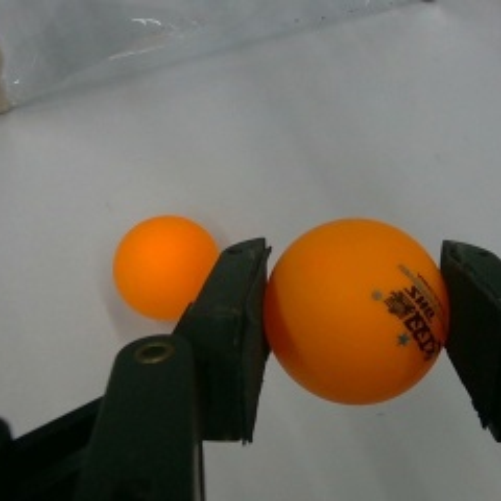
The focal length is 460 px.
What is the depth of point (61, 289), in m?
0.183
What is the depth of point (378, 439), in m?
0.183
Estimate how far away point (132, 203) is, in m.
0.200
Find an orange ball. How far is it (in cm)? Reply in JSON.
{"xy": [168, 251], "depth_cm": 15.8}
